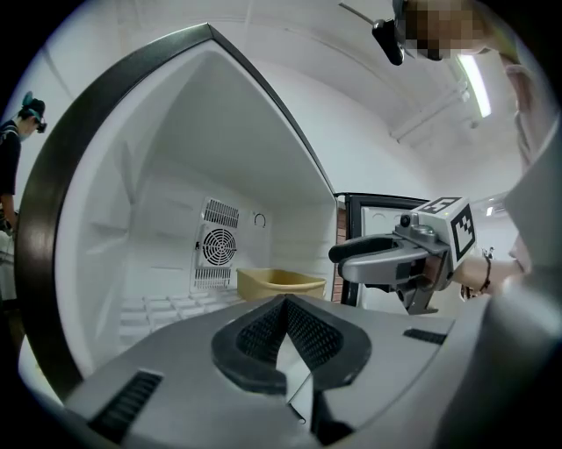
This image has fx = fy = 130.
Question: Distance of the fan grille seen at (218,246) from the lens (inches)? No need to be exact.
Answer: Around 11 inches.

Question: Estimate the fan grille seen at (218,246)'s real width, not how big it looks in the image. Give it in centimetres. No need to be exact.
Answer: Just about 8 centimetres.

